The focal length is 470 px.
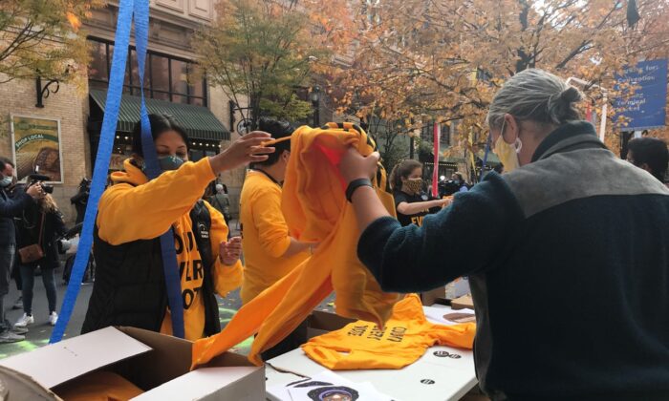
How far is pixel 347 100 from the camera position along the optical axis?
9.09 meters

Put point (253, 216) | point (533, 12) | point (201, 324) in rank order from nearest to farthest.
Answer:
point (201, 324) < point (253, 216) < point (533, 12)

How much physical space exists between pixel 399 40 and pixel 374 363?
6.12 metres

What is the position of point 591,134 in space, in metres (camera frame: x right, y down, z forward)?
(0.68, -0.18, 1.24)

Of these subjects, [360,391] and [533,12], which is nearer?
[360,391]

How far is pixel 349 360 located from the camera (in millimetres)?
2188

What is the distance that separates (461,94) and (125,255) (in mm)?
6486

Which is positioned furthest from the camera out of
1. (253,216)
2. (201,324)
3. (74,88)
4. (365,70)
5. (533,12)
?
(74,88)

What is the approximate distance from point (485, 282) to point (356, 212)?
1.19ft

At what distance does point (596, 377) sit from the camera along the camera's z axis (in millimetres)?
1047

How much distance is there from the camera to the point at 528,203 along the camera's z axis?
1.06 metres

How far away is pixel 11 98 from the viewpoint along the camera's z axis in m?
12.8

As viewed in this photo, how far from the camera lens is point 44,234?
5.65 metres

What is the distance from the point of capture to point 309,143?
1.32m

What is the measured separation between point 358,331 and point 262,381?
122 cm

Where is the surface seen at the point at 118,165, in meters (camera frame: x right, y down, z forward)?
(-7.00, -1.13, 15.10)

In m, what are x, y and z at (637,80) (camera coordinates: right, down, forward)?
(4.96, -1.96, 7.63)

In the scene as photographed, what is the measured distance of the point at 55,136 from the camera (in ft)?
45.1

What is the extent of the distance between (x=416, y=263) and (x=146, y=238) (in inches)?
45.3

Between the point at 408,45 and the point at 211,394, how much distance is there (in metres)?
6.80

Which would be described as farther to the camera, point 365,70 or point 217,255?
point 365,70

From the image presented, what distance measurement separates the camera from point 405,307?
2.84 meters

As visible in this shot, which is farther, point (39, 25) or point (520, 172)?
point (39, 25)
